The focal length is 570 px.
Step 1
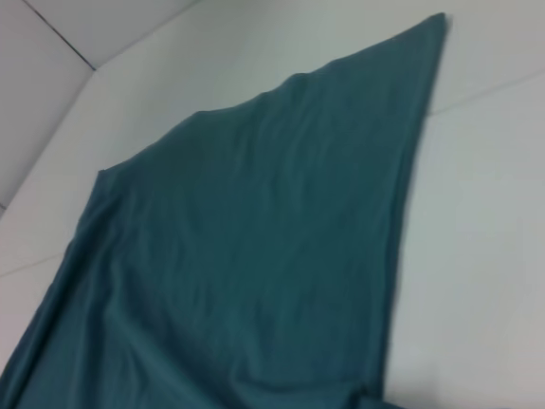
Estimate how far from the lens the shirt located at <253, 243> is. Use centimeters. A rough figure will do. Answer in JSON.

{"answer_cm": 50}

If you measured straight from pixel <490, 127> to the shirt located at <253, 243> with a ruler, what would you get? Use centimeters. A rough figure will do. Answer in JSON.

{"answer_cm": 21}

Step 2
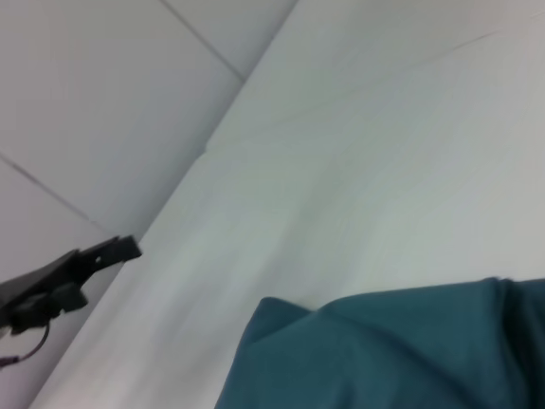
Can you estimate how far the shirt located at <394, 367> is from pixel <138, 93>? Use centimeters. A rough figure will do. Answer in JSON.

{"answer_cm": 82}

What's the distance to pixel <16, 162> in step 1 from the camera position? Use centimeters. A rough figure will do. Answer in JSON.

{"answer_cm": 113}

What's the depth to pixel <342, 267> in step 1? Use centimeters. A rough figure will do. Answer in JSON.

{"answer_cm": 41}

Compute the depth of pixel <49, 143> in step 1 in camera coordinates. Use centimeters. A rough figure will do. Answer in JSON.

{"answer_cm": 119}

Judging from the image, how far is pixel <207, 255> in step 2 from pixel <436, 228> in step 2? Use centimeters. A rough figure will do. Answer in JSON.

{"answer_cm": 36}

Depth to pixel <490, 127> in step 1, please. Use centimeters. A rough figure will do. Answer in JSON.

{"answer_cm": 42}

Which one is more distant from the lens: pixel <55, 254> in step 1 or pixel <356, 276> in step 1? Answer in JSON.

{"answer": "pixel <55, 254> in step 1"}

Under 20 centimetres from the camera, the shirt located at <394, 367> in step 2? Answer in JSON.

{"answer": false}

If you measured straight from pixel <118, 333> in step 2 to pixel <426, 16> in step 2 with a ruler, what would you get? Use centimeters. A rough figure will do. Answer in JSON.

{"answer_cm": 56}

